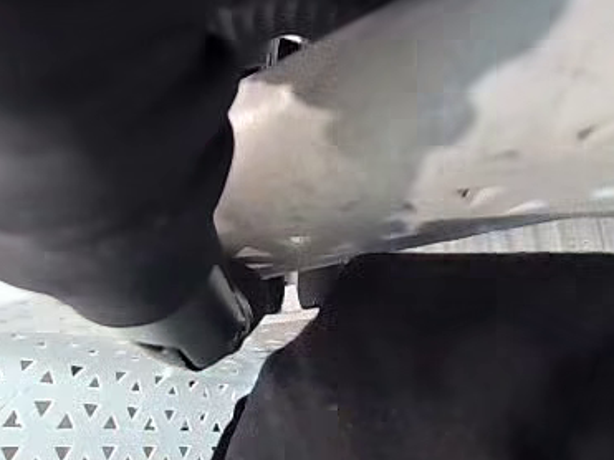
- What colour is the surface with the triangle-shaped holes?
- Pale blue or whitish
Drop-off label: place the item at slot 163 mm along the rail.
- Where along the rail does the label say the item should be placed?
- The label says it should be placed at 163 mm along the rail.
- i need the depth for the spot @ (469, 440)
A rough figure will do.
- 8 centimetres
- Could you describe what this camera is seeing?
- It is a blurry close-up dominated by large dark shapes on the left and at the lower right. A pale greyish surface with shadows across it stretches over the upper right, and a light panel dotted with triangular holes shows at the lower left.
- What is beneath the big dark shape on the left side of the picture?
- A light surface patterned with small triangles is below it.
